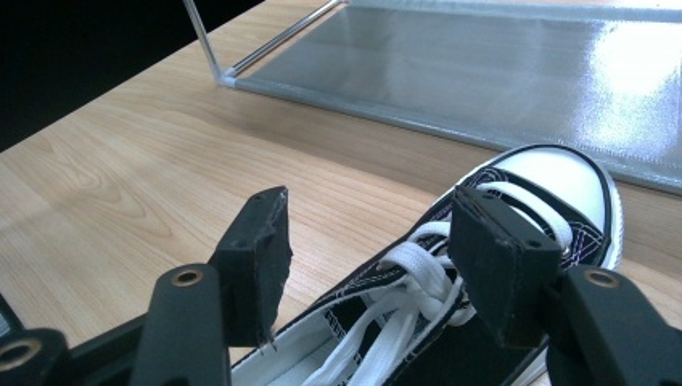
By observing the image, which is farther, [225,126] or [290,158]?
[225,126]

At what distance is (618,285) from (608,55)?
0.356 meters

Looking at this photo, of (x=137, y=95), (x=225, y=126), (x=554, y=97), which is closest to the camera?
(x=554, y=97)

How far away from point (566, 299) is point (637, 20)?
1.417 ft

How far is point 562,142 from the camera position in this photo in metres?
0.259

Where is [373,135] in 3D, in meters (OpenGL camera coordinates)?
(0.029, 0.049, -0.306)

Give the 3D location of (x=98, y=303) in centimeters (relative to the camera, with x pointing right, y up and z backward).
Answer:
(-16.4, -7.5, -23.6)

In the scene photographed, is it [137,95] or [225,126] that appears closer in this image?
[225,126]

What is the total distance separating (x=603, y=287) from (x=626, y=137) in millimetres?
254

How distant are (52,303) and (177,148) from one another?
0.534 ft

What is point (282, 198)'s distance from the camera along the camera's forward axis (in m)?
0.101

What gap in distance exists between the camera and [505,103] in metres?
0.300

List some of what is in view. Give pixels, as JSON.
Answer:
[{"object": "laces", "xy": [419, 282]}]

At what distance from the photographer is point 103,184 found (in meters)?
0.326

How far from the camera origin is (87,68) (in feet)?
1.920

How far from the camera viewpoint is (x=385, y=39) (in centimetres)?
42.1

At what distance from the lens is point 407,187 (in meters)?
0.259

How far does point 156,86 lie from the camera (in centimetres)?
44.8
